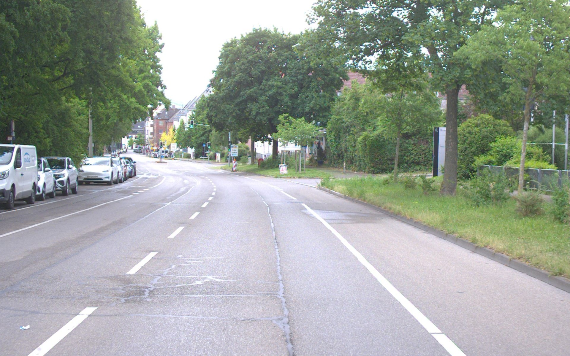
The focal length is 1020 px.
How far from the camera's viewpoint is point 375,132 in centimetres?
7724

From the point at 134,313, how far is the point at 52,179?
87.6 feet

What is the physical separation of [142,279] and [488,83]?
16674 mm

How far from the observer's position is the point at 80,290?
1183cm

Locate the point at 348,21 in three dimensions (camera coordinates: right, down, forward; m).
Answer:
(1.93, -4.47, 29.97)

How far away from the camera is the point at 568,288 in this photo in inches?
476

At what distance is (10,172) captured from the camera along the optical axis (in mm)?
29307

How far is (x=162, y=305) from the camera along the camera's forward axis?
1081 centimetres

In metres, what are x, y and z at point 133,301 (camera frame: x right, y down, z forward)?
(-1.61, 1.36, 10.96)

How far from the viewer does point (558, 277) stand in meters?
12.7

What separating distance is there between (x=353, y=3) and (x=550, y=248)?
19109mm

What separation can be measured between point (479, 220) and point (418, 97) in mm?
18700

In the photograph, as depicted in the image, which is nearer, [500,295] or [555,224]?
[500,295]

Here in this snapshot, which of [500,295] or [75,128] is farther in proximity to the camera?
[75,128]

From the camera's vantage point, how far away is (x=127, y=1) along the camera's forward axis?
1678 inches

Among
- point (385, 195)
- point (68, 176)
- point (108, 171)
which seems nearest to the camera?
point (385, 195)

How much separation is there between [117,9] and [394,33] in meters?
17.5

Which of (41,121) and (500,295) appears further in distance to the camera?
(41,121)

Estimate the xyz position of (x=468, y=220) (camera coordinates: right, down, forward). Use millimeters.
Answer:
(3972, 989, 21843)

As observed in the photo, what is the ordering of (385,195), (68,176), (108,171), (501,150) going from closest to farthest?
(385,195), (68,176), (501,150), (108,171)

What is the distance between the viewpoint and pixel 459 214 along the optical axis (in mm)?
23529

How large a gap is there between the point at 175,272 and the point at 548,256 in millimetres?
5202

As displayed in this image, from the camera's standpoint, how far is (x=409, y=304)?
11.0 metres
